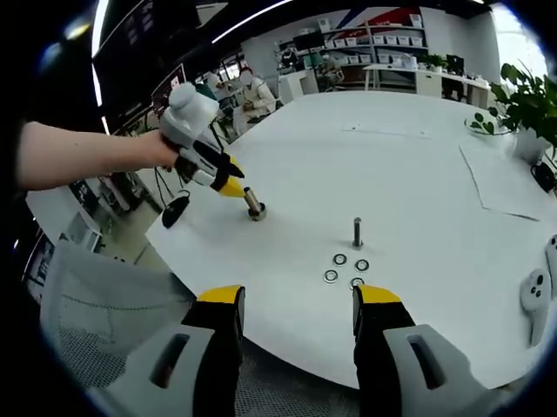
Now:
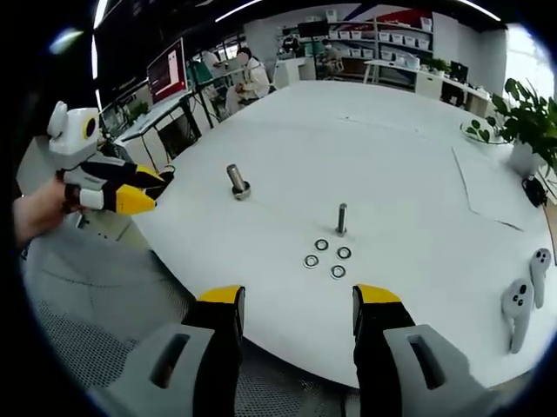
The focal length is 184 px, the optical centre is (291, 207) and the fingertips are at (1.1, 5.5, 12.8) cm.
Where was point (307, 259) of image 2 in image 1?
[327, 274]
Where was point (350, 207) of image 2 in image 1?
[364, 219]
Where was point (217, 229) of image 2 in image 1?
[236, 252]
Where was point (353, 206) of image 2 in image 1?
[368, 218]
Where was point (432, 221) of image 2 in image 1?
[445, 224]
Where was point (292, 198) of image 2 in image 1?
[308, 216]
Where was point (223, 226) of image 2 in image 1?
[242, 248]
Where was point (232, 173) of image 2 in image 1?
[247, 195]
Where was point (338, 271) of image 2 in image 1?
[357, 283]
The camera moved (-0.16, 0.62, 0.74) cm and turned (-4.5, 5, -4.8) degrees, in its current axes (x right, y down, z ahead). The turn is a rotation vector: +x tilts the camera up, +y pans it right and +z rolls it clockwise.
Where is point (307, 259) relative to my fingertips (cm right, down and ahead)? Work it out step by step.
In image 1: (327, 274)
Lens distortion: small
Corrected for the turn = (327, 274) rotated by (4.5, -5, 4.8) degrees = (305, 259)
Disparity in x = 305 - 307 = -2 px, too small to triangulate
Depth ≈ 24.2 cm
Right of the camera ≈ 2.2 cm
Down from the camera ≈ 7.1 cm
From the fingertips = (right, down, depth) - fingertips = (2.2, 7.1, 24.2) - (1.1, 5.5, 12.8) = (1.1, 1.6, 11.4) cm
If I closed now, would that point be between the fingertips? no
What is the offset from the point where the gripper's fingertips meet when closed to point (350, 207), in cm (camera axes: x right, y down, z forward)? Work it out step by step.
In image 1: (364, 219)
Lens distortion: small
Corrected for the turn = (364, 219) rotated by (4.5, -5, 4.8) degrees = (345, 210)
Disparity in x = 345 - 350 = -5 px, too small to triangulate
Depth ≈ 28.6 cm
Right of the camera ≈ 9.5 cm
Down from the camera ≈ 0.0 cm
From the fingertips = (right, down, depth) - fingertips = (9.5, 0.0, 28.6) - (1.1, 5.5, 12.8) = (8.4, -5.5, 15.8) cm
If I closed now, would that point be between the fingertips? no
